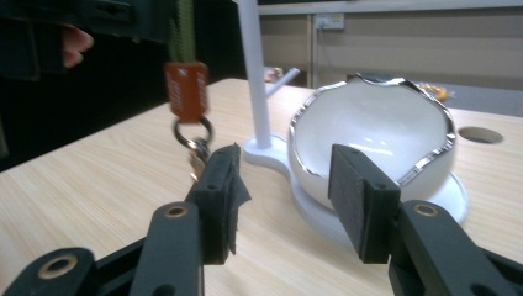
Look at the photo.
Should a person facing the camera turn right to look at the bowl at (371,114)?
=> no
If the camera had to face the bowl at (371,114) squarely, which way would it rotate, left or right?
=> right
